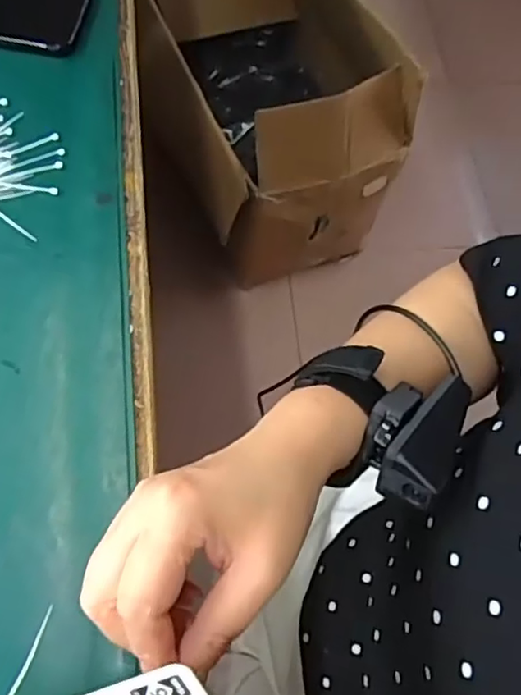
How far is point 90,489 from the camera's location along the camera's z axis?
34.9 centimetres

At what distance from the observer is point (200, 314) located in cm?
127.6

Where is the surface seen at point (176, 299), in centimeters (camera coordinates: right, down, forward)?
(-17.6, -10.1, 126.4)

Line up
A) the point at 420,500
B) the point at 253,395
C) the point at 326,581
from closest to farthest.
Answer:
the point at 420,500 → the point at 326,581 → the point at 253,395

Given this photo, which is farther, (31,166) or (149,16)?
(149,16)

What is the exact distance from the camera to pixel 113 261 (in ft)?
1.348

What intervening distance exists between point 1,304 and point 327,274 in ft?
3.265

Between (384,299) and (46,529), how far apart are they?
43.86 inches

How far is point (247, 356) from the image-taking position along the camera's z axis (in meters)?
1.303

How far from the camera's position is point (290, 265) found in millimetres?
1261

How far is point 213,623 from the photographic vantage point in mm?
243

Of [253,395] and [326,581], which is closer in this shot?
[326,581]

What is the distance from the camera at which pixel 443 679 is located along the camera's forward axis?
28.1 centimetres

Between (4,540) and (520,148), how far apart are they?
166.8cm

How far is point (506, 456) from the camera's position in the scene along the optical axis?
287 millimetres

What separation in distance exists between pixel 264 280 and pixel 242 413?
0.937ft

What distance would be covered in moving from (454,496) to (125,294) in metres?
0.235

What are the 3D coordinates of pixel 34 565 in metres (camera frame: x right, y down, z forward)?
(-0.124, 0.120, 0.329)

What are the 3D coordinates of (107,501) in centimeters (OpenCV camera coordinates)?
(-8.8, 8.8, 34.6)

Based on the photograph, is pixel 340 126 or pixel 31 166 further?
pixel 340 126

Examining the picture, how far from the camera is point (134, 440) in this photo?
1.191ft

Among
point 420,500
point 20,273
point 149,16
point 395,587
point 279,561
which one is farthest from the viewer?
point 149,16

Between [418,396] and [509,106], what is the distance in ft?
5.146
